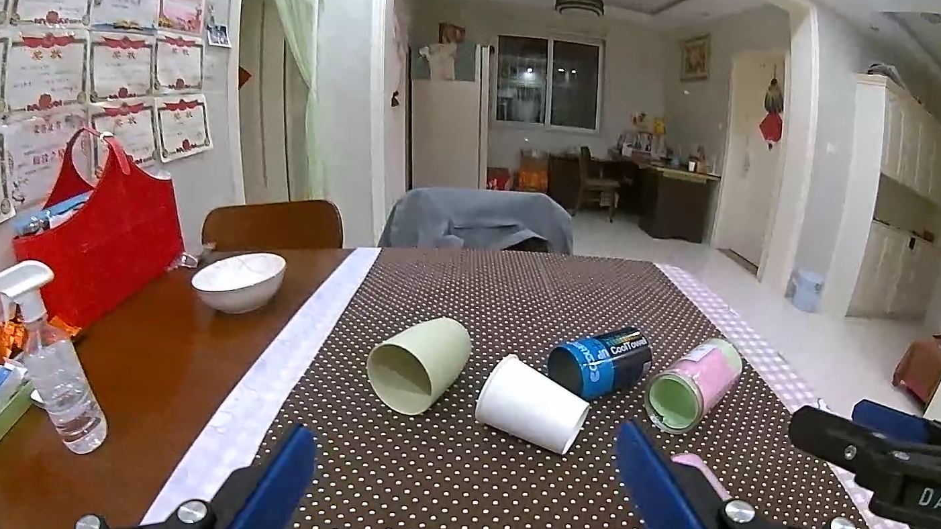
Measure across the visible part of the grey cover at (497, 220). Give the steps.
Real size ≈ 49.4 cm
Edges: (388, 216), (571, 224)
Apparent size = √((571 - 388)² + (224 - 216)²) = 183 px
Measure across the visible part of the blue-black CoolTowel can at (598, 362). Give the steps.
Real size ≈ 6.2 cm
Edges: (592, 336), (607, 394)
Apparent size = √((607 - 592)² + (394 - 336)²) = 60 px
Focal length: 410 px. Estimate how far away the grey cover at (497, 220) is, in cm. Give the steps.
Depth = focal length × real size / apparent size = 410 × 49.4 / 183 = 110.7 cm
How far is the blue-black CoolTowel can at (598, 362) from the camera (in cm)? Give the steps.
Depth = focal length × real size / apparent size = 410 × 6.2 / 60 = 42.4 cm
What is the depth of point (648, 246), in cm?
348.8
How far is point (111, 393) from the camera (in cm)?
38.6
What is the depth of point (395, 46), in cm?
246.0
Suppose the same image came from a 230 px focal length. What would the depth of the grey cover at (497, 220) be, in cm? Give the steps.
Depth = focal length × real size / apparent size = 230 × 49.4 / 183 = 62.1 cm
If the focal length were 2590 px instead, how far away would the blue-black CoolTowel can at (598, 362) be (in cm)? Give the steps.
Depth = focal length × real size / apparent size = 2590 × 6.2 / 60 = 267.6 cm
